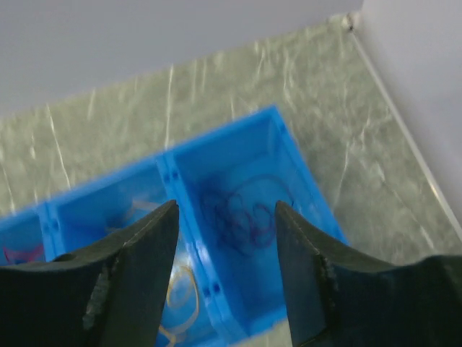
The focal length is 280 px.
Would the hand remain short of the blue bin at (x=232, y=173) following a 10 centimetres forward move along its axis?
yes
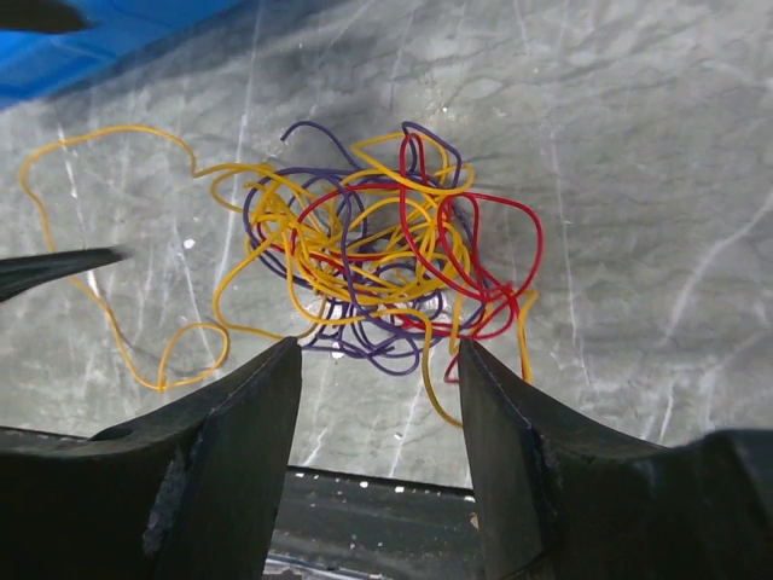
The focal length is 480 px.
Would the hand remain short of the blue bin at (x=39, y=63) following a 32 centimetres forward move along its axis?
no
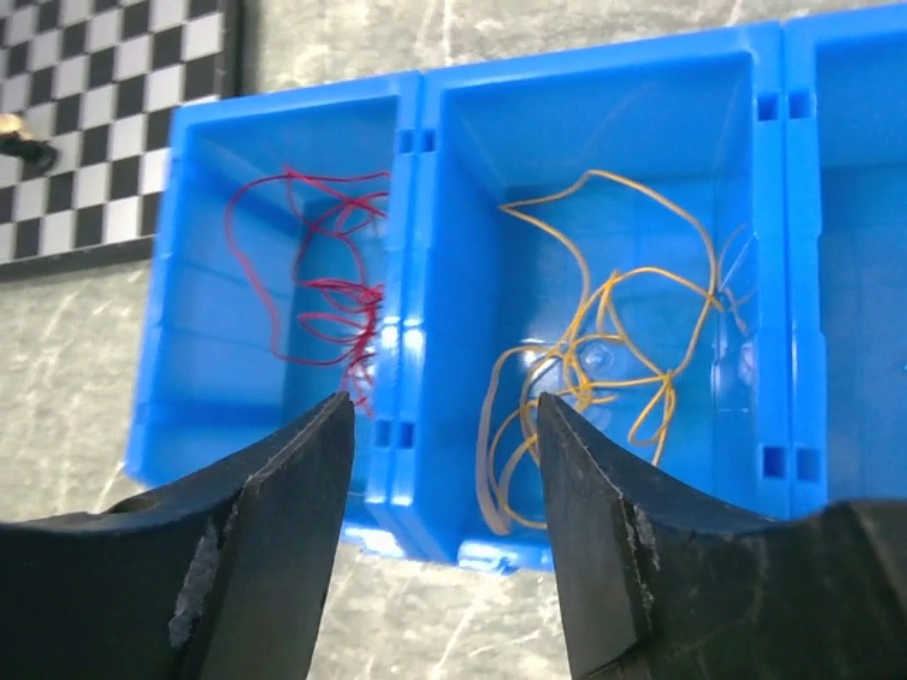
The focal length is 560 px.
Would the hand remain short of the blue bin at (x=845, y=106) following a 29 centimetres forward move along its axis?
no
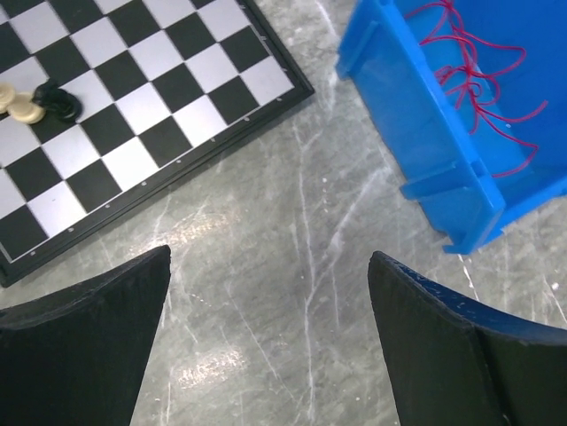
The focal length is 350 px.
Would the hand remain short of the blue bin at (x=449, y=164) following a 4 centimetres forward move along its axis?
yes
